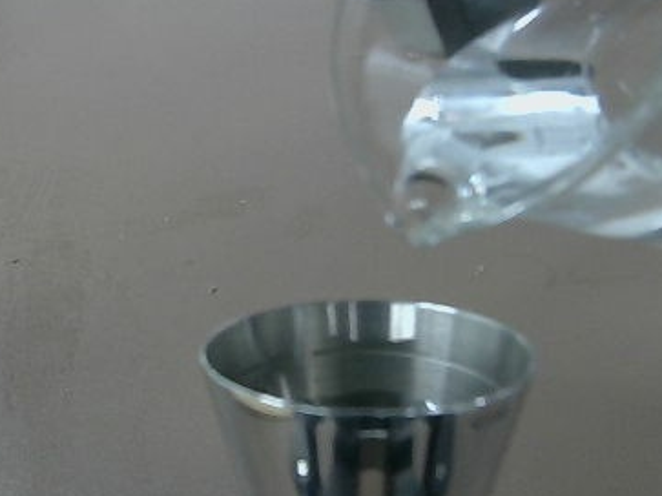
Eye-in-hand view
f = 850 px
Question: the point at (x=316, y=258) vs the point at (x=631, y=81), which is further away
Answer: The point at (x=316, y=258)

Question: Please report the distance between the lens and the point at (x=380, y=330). Measure in centimeters.
Answer: 13.8 cm

Question: which is nearer, the point at (x=409, y=493) or the point at (x=351, y=61)
Answer: The point at (x=409, y=493)

